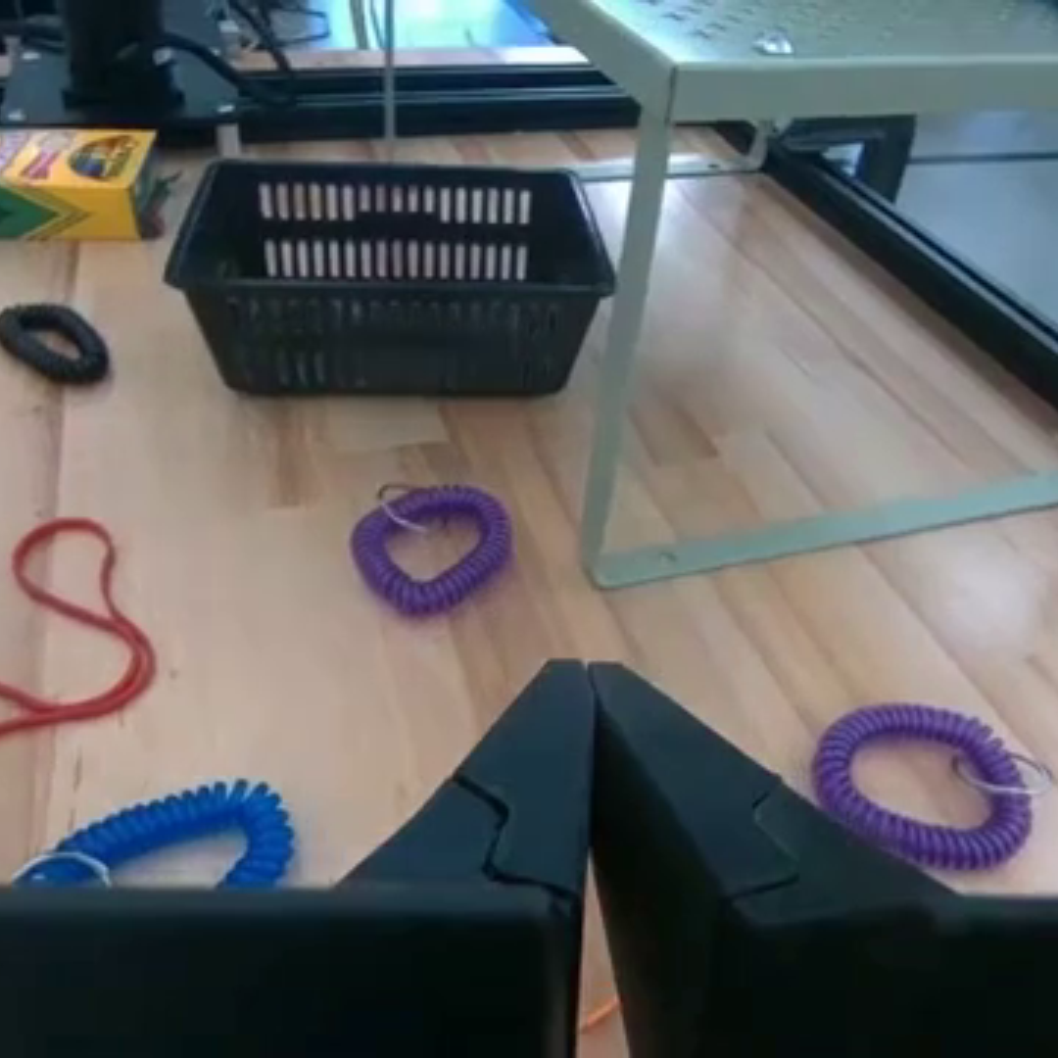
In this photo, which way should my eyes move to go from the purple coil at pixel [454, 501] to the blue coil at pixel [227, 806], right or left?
Left.
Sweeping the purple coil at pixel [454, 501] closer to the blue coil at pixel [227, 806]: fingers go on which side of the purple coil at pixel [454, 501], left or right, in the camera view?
Right.
